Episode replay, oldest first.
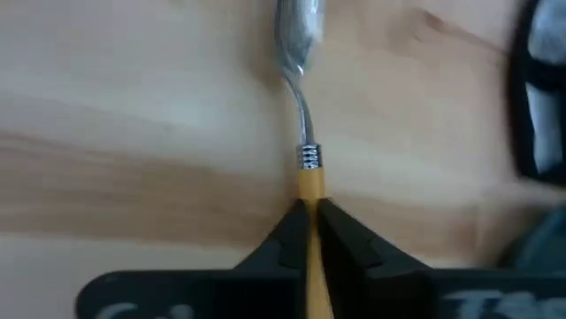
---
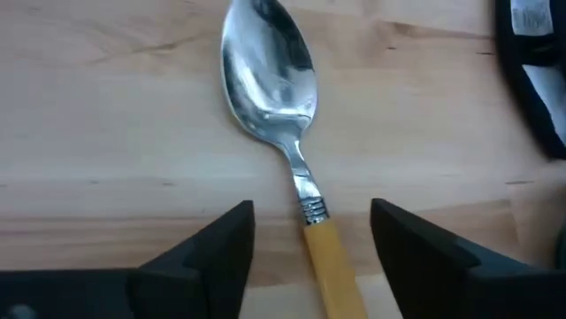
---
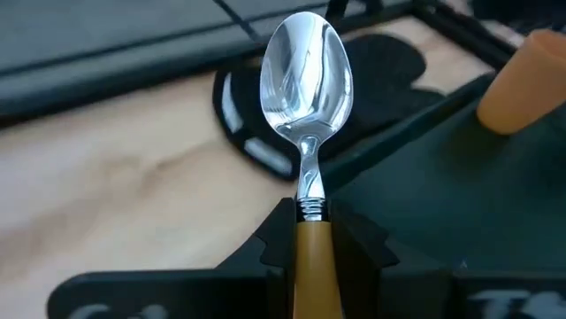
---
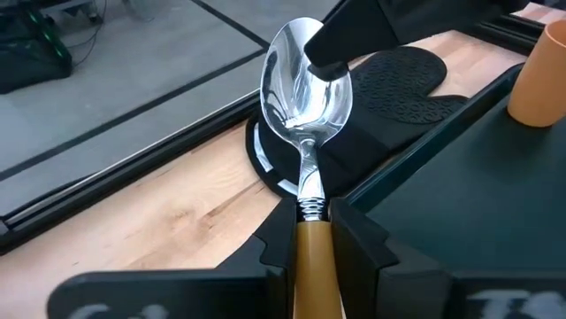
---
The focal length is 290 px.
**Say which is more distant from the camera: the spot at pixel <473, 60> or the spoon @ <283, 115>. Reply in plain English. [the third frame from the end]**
Between the spot at pixel <473, 60> and the spoon @ <283, 115>, the greater distance from the camera belongs to the spot at pixel <473, 60>.

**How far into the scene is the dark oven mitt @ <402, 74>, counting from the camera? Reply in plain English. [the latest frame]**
The camera is separated from the dark oven mitt @ <402, 74> by 16.3 inches.

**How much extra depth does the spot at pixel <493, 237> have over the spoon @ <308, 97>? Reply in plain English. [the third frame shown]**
The offset in depth of the spot at pixel <493, 237> relative to the spoon @ <308, 97> is 5.7 inches.

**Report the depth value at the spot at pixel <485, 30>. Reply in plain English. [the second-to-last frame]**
Along the camera's viewing axis, the spot at pixel <485, 30> is 20.3 inches out.

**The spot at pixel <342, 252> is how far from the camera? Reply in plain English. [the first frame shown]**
The distance between the lens and the spot at pixel <342, 252> is 2.8 inches.

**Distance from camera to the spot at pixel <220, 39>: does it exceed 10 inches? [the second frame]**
No.

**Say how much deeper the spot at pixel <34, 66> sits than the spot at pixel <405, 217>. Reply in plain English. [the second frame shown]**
Along the optical axis, the spot at pixel <34, 66> lies beyond the spot at pixel <405, 217> by 0.8 inches.

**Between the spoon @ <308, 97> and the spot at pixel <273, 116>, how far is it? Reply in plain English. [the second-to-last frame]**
Measured point to point, the spot at pixel <273, 116> and the spoon @ <308, 97> are 0.6 inches apart.

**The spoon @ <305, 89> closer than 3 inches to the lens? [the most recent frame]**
No.

